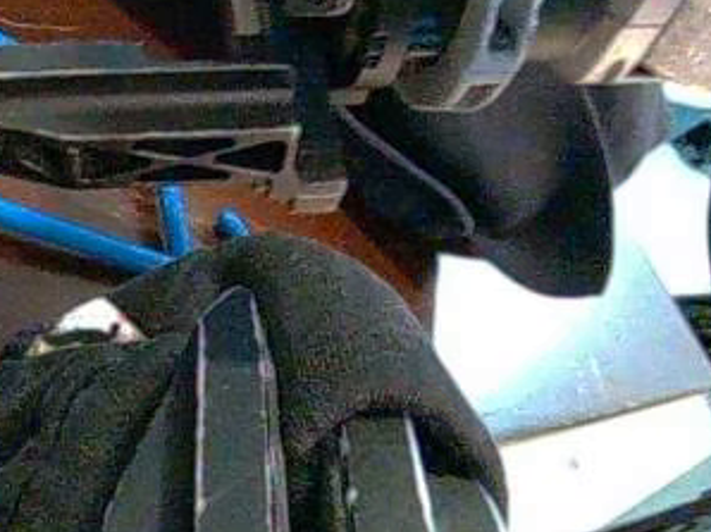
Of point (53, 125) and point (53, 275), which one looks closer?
point (53, 125)

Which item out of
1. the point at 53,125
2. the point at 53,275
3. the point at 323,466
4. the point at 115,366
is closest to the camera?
the point at 323,466

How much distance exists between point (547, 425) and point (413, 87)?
0.762 ft

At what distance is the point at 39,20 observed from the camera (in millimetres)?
272

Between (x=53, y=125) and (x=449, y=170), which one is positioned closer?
(x=53, y=125)

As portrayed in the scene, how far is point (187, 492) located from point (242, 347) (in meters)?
0.018

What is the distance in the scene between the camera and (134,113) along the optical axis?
150 millimetres

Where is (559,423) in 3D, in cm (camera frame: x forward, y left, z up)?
(39.5, -7.6, -6.0)

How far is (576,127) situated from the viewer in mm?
360

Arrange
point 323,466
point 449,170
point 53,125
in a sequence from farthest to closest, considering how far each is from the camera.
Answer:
point 449,170, point 53,125, point 323,466

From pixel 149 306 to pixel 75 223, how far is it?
134 mm

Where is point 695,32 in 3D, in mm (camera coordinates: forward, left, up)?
(196, -64, 45)

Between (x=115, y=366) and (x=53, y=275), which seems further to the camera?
(x=53, y=275)

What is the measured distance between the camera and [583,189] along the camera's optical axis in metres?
0.367

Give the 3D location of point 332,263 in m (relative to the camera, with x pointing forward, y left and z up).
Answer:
(0.106, 0.003, 0.000)

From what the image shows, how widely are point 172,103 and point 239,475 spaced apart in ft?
0.296

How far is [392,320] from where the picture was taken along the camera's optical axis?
97 millimetres

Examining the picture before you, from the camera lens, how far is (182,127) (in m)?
0.151

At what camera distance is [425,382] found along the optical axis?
3.46 inches

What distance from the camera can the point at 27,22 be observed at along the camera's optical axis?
0.878 ft

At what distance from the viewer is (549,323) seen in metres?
0.440

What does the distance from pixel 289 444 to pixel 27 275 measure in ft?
0.528

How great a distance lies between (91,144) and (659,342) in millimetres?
432
